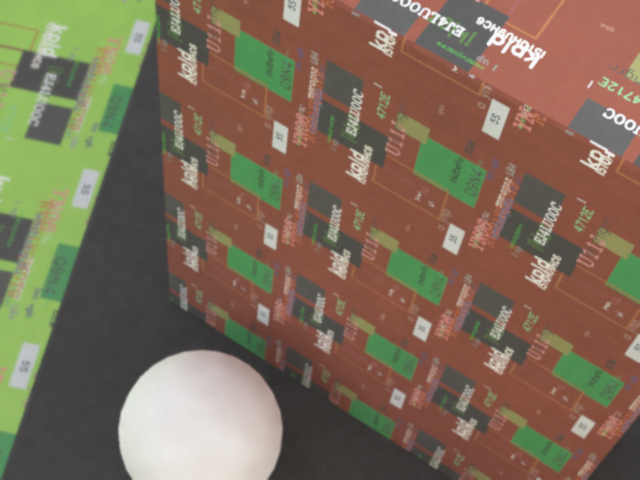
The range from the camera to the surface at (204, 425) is forty-one centimetres.
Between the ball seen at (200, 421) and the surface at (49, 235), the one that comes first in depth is the ball seen at (200, 421).
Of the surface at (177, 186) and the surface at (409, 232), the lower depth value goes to the surface at (409, 232).
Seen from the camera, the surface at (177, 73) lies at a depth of thirty-six centimetres.
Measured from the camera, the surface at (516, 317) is thirty-six centimetres away.
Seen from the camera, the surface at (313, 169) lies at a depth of thirty-six centimetres.
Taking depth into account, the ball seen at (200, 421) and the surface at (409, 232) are eleven centimetres apart.
